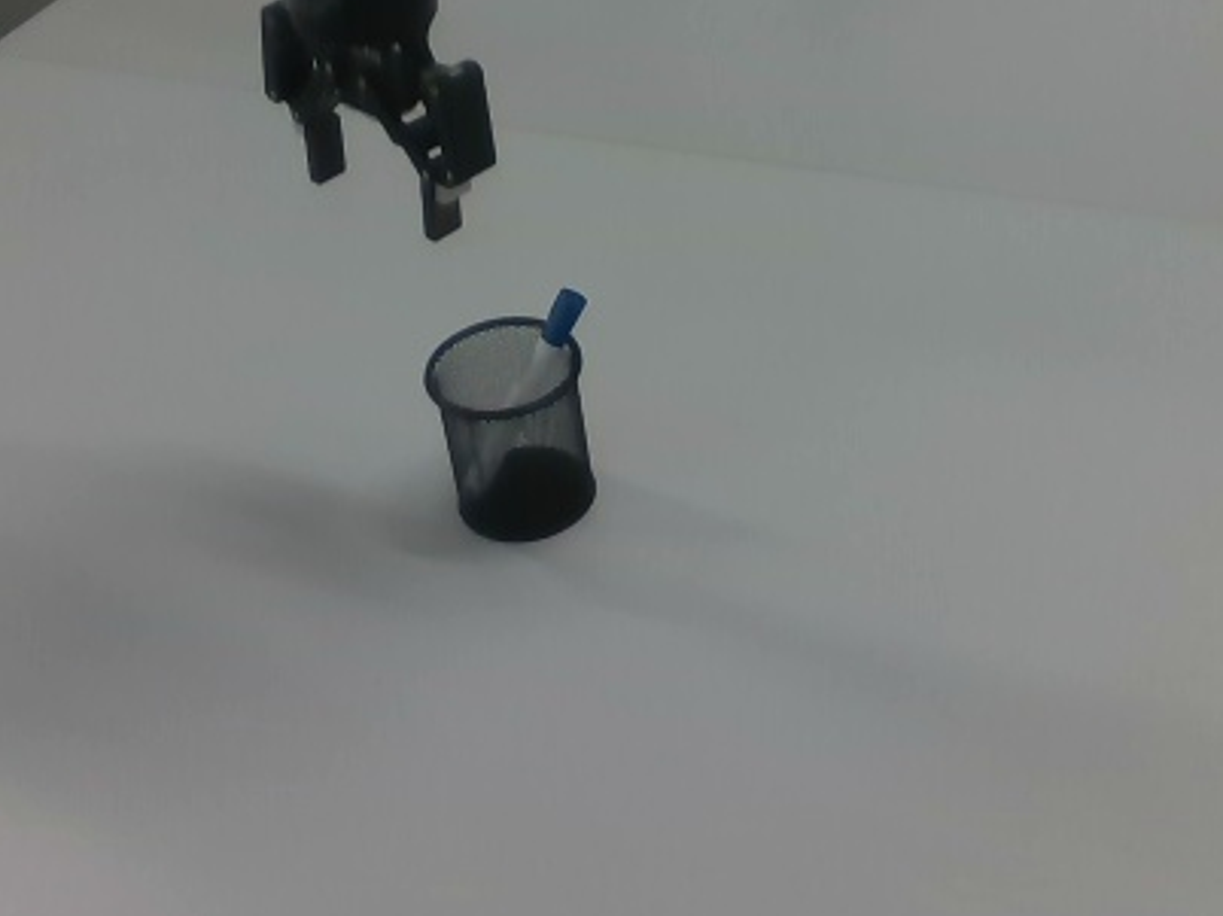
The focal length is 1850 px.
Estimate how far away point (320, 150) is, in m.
1.010
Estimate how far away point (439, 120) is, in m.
0.909
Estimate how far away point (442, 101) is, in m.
0.901
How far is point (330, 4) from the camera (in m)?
0.894
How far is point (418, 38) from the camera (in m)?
0.916
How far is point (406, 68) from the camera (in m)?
0.916
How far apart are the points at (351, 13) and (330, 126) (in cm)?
12.6
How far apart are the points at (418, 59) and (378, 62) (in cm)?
2.0
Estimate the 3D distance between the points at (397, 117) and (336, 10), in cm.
6.7
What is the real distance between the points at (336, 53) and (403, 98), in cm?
4.8
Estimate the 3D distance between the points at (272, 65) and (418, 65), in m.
0.112
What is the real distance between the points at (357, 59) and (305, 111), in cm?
6.6
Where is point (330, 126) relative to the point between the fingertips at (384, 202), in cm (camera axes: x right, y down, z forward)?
-3.1, -4.2, 1.0
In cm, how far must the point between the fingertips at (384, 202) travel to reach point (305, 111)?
6.5
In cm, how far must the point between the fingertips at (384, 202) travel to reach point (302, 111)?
6.6
